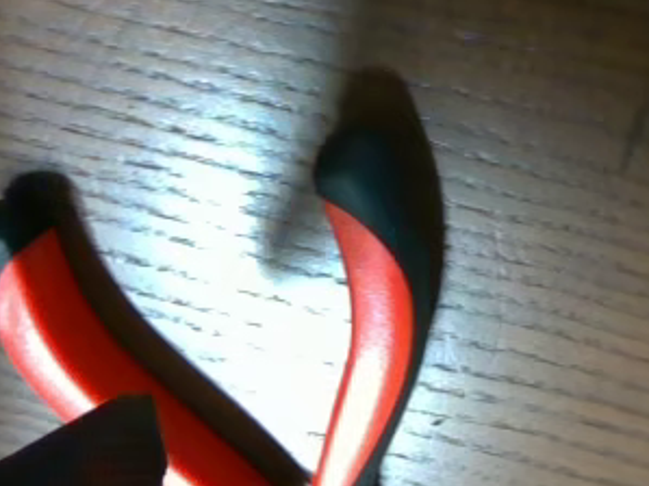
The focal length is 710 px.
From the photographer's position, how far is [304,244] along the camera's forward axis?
0.118 metres

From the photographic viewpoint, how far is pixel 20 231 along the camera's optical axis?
4.94 inches

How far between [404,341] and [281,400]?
0.102 feet

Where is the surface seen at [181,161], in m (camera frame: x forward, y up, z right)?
(0.118, 0.013, -0.022)

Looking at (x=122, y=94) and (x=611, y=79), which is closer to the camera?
(x=611, y=79)

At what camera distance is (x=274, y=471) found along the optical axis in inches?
5.53

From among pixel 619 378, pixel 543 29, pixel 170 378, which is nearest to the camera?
pixel 543 29

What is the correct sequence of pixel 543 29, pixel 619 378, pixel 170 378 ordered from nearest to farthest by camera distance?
pixel 543 29 < pixel 619 378 < pixel 170 378

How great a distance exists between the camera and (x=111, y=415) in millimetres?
93

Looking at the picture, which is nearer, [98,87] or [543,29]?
[543,29]

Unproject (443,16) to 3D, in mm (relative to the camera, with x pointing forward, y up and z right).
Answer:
(98, 32, 17)

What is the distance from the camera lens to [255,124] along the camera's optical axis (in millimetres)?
112

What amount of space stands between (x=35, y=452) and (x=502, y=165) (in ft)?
0.229

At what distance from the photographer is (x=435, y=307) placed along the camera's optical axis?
4.63 inches

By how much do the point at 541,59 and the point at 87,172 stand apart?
75 mm

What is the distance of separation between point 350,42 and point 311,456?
78 mm

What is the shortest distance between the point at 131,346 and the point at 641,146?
3.72 inches

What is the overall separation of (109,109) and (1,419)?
0.070 m

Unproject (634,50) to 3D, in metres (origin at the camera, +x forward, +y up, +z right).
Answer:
(0.093, 0.027, 0.044)

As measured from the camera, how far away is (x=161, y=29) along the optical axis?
4.30 inches

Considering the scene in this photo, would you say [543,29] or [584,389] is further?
[584,389]

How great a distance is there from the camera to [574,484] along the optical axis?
12.6 centimetres

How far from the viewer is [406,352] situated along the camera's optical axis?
4.50 inches
